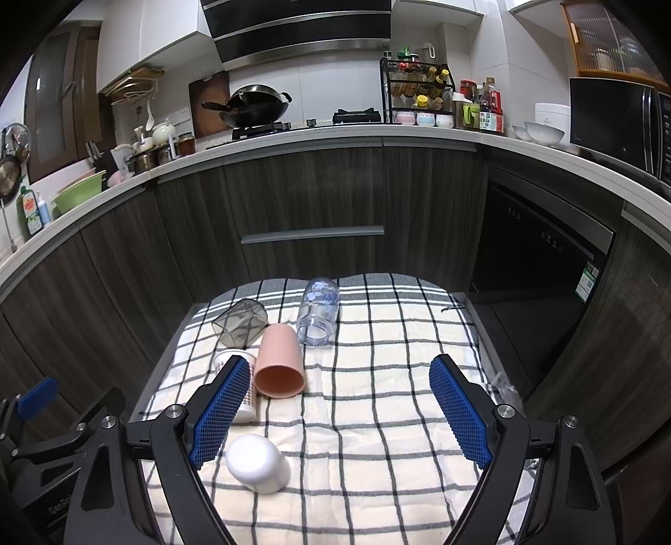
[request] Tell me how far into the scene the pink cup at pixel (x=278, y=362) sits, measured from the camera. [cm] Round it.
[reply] 33cm
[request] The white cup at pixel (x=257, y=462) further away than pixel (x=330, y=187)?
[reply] no
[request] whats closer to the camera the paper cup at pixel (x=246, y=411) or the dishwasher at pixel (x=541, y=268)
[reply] the paper cup
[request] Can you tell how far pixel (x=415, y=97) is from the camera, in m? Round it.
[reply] 1.04m
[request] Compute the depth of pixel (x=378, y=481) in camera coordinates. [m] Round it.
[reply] 0.24m
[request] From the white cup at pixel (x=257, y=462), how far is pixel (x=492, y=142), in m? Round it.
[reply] 1.00m
